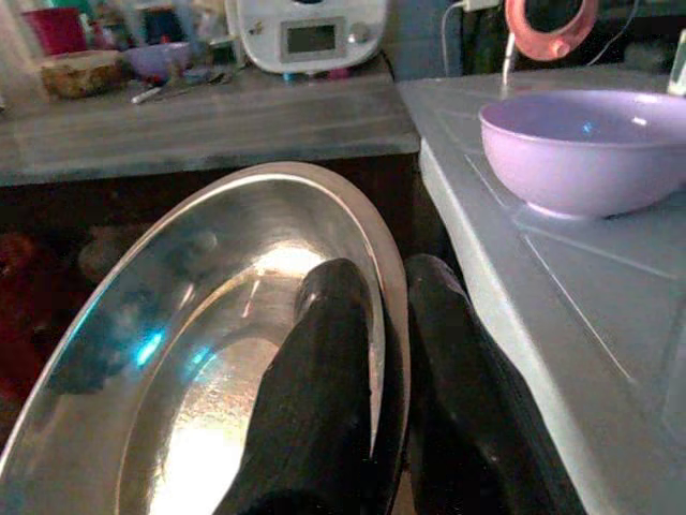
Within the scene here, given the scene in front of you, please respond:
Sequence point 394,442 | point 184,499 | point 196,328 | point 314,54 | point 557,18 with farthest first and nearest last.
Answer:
point 314,54 > point 557,18 > point 196,328 > point 184,499 > point 394,442

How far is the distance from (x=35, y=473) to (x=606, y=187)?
0.287 meters

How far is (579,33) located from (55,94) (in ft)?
3.051

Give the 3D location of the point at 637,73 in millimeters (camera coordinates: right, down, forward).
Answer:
(430, -263, 640)

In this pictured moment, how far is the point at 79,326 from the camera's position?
168 millimetres

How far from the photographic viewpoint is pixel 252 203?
0.502ft

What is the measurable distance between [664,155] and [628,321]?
0.298 ft

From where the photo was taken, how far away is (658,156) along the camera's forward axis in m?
0.223

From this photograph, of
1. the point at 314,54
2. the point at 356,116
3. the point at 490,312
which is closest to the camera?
the point at 490,312

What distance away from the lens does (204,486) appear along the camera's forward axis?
139 mm

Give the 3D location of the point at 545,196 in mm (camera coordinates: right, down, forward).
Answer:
(121, -34, 263)

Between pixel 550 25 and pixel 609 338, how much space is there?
25.24 inches

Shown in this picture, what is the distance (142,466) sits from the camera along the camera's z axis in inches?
6.17

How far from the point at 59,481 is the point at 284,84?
2.416ft

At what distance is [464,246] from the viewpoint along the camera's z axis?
28.8cm

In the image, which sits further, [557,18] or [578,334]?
[557,18]

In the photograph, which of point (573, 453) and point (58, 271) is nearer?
point (573, 453)

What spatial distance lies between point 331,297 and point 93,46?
116.1 cm

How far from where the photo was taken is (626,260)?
23.8 centimetres

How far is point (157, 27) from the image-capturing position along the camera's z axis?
0.977m

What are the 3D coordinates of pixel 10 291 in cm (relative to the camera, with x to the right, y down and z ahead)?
(-61.5, 7.1, 79.9)

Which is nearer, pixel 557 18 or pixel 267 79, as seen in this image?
pixel 557 18

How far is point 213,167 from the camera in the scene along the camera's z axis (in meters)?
0.488
